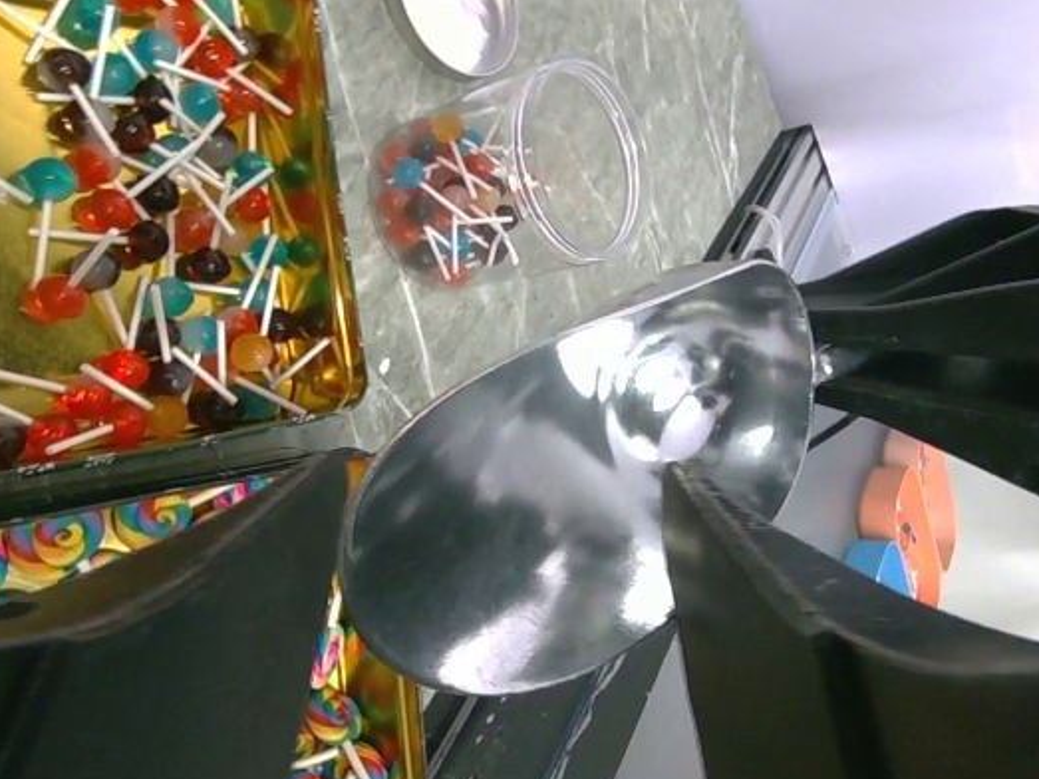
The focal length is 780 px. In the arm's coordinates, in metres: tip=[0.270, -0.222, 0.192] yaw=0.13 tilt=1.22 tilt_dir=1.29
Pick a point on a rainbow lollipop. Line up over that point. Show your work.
Rainbow lollipop: at (46, 547)
Where the gripper would land: (501, 476)
Offset right in the image ≈ -0.028 m
Offset up in the image ≈ -0.021 m
Image right, in the arm's axes = (cos(yaw), sin(yaw)) = (cos(0.13), sin(0.13)) = (0.992, 0.130)
Image up, in the arm's axes = (-sin(yaw), cos(yaw)) = (-0.130, 0.992)
Move = offset right × image right + offset up × image up = -0.028 × (0.992, 0.130) + (-0.021) × (-0.130, 0.992) = (-0.025, -0.024) m
New position = tip + move = (0.270, -0.222) + (-0.025, -0.024) = (0.245, -0.246) m
Distance to move = √((-0.025)² + (-0.024)²) = 0.035 m
Lined up already (within 0.02 m)? 0.035 ≥ 0.02, so no
